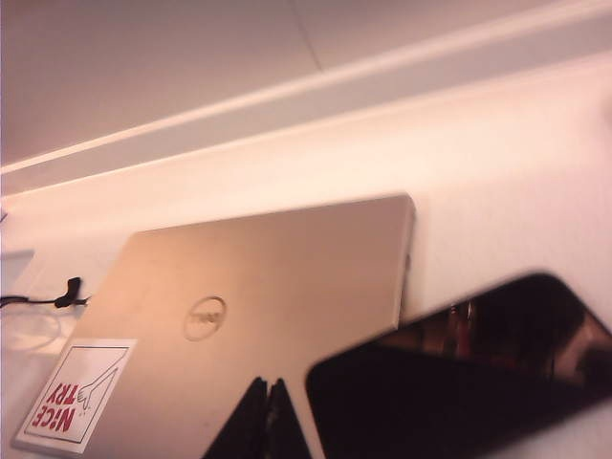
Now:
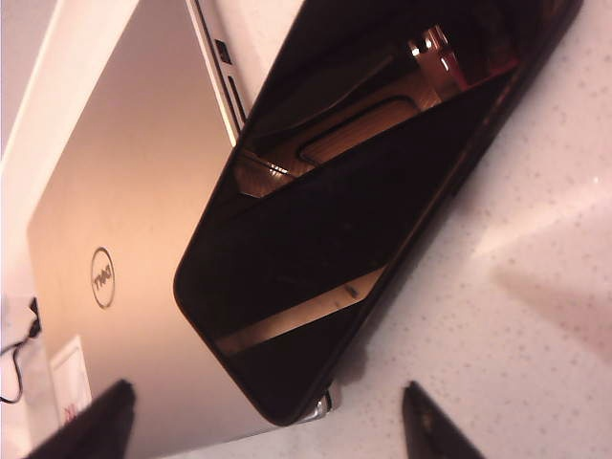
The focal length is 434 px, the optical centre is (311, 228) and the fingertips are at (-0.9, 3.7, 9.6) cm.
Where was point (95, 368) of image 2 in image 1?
[137, 374]
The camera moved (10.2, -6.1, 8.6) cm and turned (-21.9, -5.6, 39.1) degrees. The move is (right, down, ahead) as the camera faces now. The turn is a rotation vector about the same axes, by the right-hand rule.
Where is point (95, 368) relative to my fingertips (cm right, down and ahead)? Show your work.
Match in image 1: (137, 374)
Lens distortion: small
With the camera's turn undone = (137, 374) rotated by (21.9, 5.6, -39.1) degrees = (259, 268)
Parallax in x = 259 - 95 = 164 px
Pixels from centre = 259 - 311 = -52 px
Depth = (focal length · move right - pixels from centre · move ahead) / parallax = (434 · 10.2 - (-52) · 8.6) / 164 = (4426.8 - (-447.2)) / 164 = 4874 / 164 = 29.7 cm
Right of the camera = (x - centre x) · depth / focal length = (95 - 311) · 29.7 / 434 = -14.8 cm
Down from the camera = (y - centre y) · depth / focal length = (368 - 228) · 29.7 / 434 = 9.6 cm
Offset = (right, down, depth) - fingertips = (-14.8, 9.6, 29.7) - (-0.9, 3.7, 9.6) = (-13.9, 5.9, 20.1) cm
Between the fingers? no
